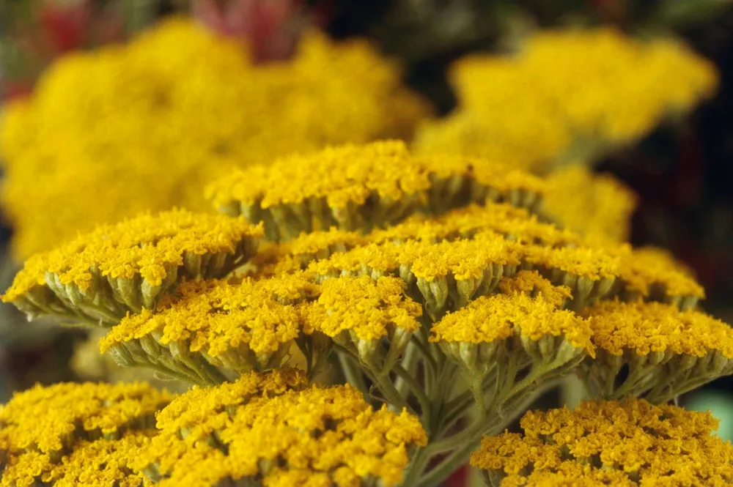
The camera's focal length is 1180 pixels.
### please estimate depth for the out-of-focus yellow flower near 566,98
Roughly 20.2 centimeters from the viewpoint.

